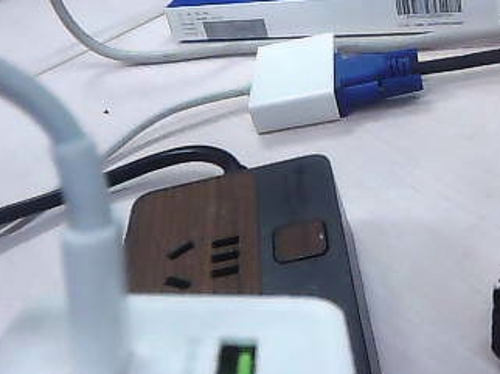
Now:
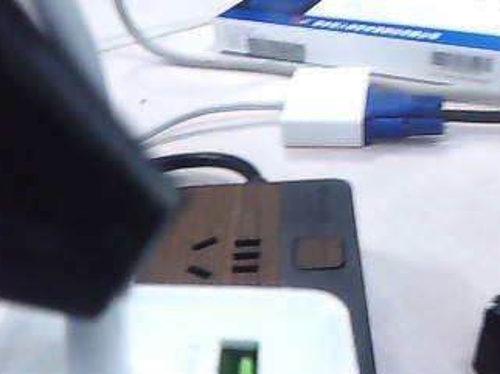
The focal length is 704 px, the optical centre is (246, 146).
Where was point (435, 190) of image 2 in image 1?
[423, 153]
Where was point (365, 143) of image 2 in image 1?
[341, 115]
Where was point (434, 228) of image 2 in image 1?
[428, 197]
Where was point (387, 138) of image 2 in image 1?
[364, 106]
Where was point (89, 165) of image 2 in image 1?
moved
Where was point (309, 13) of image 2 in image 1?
out of view
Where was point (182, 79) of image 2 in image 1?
[143, 81]
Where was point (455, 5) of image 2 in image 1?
out of view
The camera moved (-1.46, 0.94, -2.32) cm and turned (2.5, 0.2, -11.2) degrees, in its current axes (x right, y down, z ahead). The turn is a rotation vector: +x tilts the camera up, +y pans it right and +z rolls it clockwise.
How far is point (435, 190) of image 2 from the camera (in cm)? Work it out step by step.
Match in image 1: (423, 153)
Lens distortion: small
Without the rotation = (423, 153) rotated by (-2.5, -0.2, 11.2) degrees = (413, 218)
Parallax in y = 218 − 190 = 28 px
Pixels from centre = 218 − 146 = 72 px
Depth = (focal length × move down − pixels from centre × move ahead) ÷ parallax = (704 × 0.94 − 72 × (-2.32)) ÷ 28 = (661.76 − (-167.04)) ÷ 28 = 828.8 ÷ 28 = 29.6 cm
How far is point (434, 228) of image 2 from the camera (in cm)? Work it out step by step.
Match in image 1: (428, 197)
Lens distortion: small
Without the rotation = (428, 197) rotated by (-2.5, -0.2, 11.2) degrees = (410, 262)
Parallax in y = 262 − 228 = 34 px
Pixels from centre = 262 − 146 = 116 px
Depth = (focal length × move down − pixels from centre × move ahead) ÷ parallax = (704 × 0.94 − 116 × (-2.32)) ÷ 34 = (661.76 − (-269.12)) ÷ 34 = 930.88 ÷ 34 = 27.4 cm
